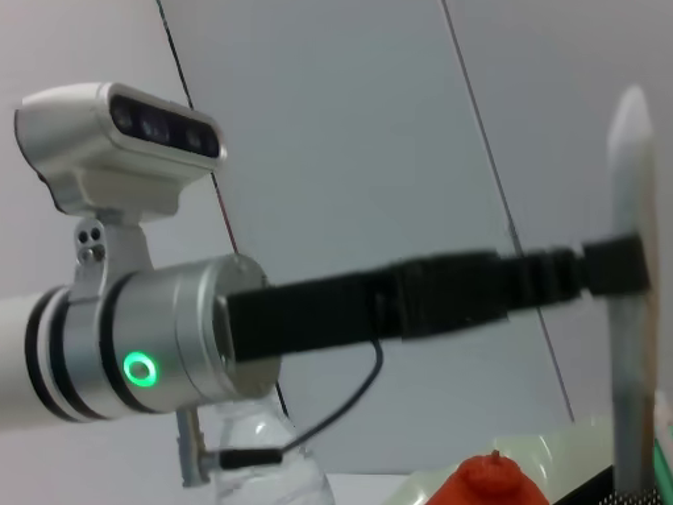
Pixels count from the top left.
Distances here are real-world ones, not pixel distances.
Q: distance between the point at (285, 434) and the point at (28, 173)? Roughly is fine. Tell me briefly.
Just about 54 centimeters.
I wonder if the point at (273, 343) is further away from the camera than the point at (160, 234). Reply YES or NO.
NO
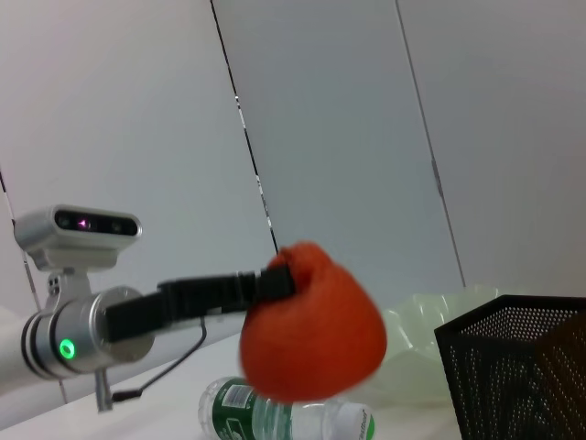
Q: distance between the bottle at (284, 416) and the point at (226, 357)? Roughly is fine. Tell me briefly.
Just about 41 centimeters.
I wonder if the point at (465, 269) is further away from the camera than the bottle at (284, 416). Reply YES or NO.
YES
